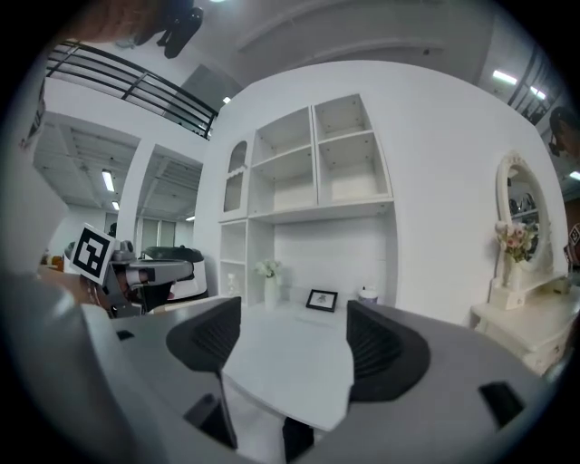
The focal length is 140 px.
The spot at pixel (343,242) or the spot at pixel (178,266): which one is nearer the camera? spot at pixel (178,266)
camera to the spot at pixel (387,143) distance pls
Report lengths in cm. 55
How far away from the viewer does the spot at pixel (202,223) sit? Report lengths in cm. 149
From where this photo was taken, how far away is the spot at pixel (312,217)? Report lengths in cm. 73
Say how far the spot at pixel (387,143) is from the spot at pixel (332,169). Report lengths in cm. 34
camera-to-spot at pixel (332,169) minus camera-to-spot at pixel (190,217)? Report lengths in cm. -404
